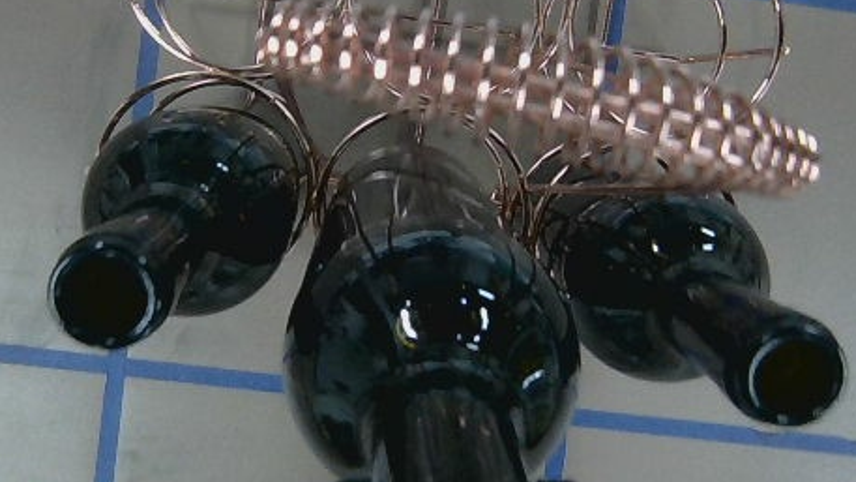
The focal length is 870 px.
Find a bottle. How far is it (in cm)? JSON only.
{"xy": [193, 194], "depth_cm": 25.4}
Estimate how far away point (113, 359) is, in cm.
45.4
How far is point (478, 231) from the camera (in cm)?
20.1
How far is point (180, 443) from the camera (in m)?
0.459
